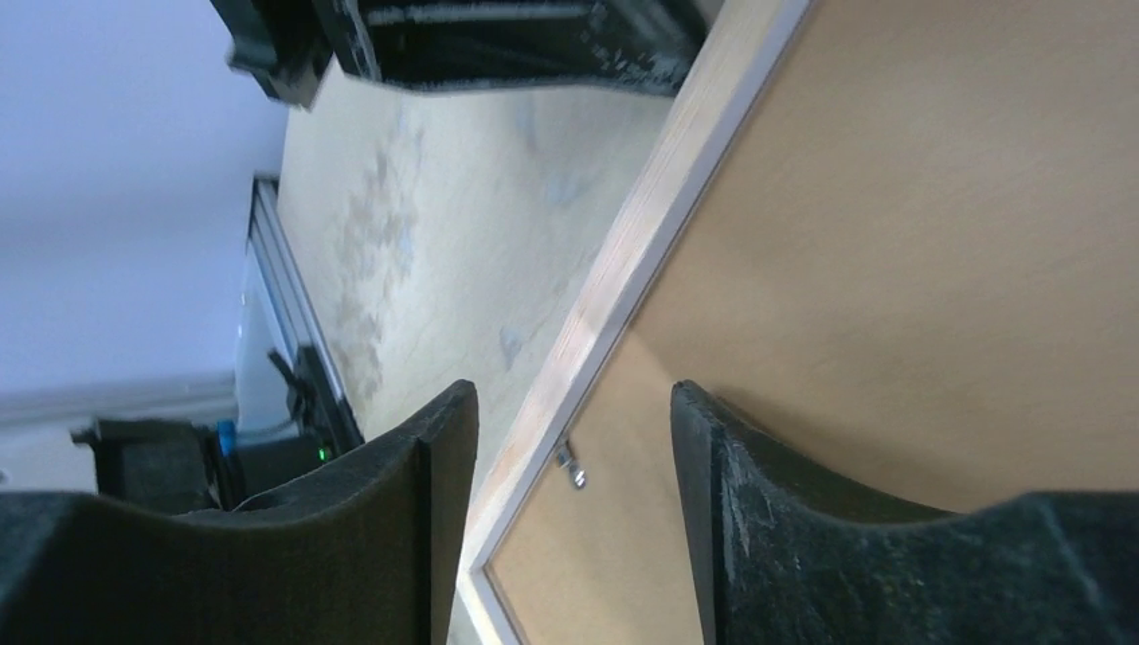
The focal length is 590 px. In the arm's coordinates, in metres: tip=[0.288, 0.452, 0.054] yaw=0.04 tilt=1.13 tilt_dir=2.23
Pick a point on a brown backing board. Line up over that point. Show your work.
Brown backing board: pixel (891, 298)
Where the gripper would land: (656, 380)
Gap right in the image ~ 0.065 m
Gap up in the image ~ 0.024 m
Image right, in the arm's axes = (cos(yaw), sin(yaw)) = (cos(0.04), sin(0.04)) = (0.999, 0.040)
Image up, in the arm's axes = (-sin(yaw), cos(yaw)) = (-0.040, 0.999)
Move = gap right * image right + gap up * image up = 0.065 * (0.999, 0.040) + 0.024 * (-0.040, 0.999) = (0.064, 0.027) m
Target = tip + move = (0.288, 0.452) + (0.064, 0.027) = (0.352, 0.479) m
Length of the move = sqrt(0.064**2 + 0.027**2) = 0.069 m
Lined up before the move (within 0.02 m)? 0.069 >= 0.02, so no
